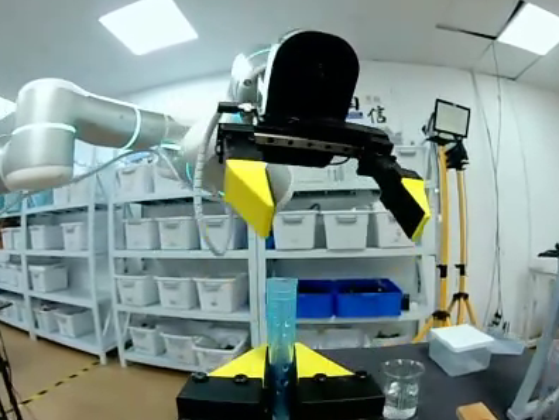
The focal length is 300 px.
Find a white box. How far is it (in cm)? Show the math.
Pixel: (294, 225)
Edges: (295, 211), (295, 249)
Size in pixels = 249 − 211 = 38 px
Physical size ≈ 23.3 cm
Distance = focal length × physical size / size in pixels = 300 × 23.3 / 38 = 183.9 cm
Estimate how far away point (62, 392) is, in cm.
145.1
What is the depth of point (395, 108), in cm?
228.0
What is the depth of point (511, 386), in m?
0.371
